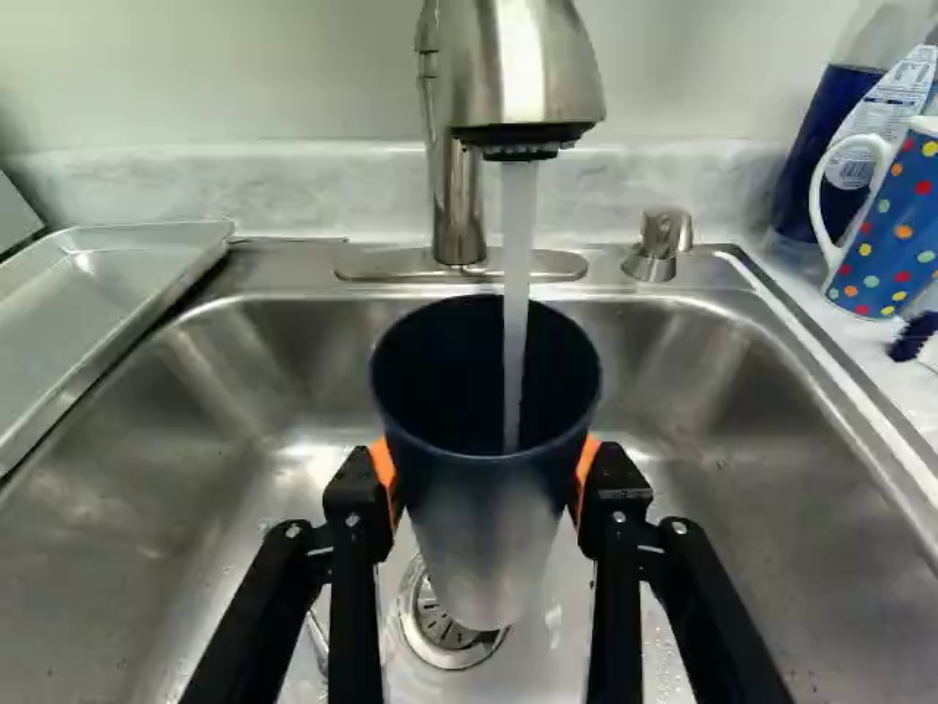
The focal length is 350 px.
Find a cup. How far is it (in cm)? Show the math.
Pixel: (877, 289)
Endpoints: (873, 135), (873, 318)
Apparent size = 318 - 135 = 183 px
Real size ≈ 14.8 cm
Depth = focal length · real size / apparent size = 350 · 14.8 / 183 = 28.3 cm
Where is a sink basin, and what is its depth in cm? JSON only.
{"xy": [213, 436], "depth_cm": 35.0}
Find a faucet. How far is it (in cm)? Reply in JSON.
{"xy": [509, 87], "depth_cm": 9.6}
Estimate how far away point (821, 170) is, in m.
0.29
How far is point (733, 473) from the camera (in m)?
0.32
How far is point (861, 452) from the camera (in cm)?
21.8
